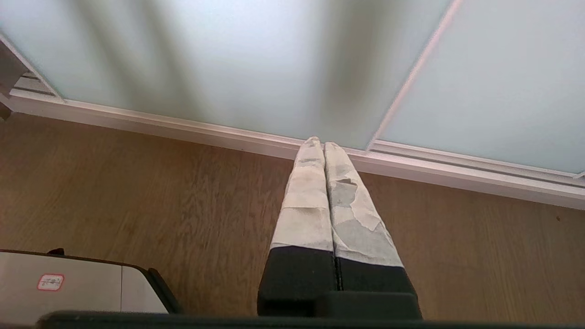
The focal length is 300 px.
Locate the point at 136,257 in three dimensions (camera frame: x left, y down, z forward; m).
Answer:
(0.378, 0.222, 0.702)

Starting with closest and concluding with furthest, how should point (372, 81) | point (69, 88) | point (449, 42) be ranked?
point (449, 42) → point (372, 81) → point (69, 88)

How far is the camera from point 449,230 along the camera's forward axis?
0.816 m

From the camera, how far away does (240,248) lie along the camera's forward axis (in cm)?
73.6

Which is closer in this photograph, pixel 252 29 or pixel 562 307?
pixel 252 29

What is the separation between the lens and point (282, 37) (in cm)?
50.2

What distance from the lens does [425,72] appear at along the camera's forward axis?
20.34 inches

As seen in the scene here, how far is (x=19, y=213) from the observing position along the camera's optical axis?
0.718m

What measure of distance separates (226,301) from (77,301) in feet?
1.044

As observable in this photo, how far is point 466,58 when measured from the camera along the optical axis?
1.558 ft

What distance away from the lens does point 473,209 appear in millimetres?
849

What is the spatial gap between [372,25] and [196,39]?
31.1 centimetres

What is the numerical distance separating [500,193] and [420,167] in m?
0.286

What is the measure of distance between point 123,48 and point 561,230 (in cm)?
123.7

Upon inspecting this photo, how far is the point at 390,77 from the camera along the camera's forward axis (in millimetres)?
538

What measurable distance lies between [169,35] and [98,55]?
0.198 meters

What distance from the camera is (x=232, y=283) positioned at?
0.699 m

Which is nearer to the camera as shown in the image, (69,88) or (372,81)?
(372,81)

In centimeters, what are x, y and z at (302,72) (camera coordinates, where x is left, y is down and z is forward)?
(-1.8, -17.8, 56.6)

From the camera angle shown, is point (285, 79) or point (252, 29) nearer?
point (252, 29)

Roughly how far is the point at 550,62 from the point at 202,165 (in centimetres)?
77.2

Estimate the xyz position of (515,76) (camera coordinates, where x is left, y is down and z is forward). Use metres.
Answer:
(-0.374, -0.149, 0.487)

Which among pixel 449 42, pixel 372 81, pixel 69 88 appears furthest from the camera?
pixel 69 88
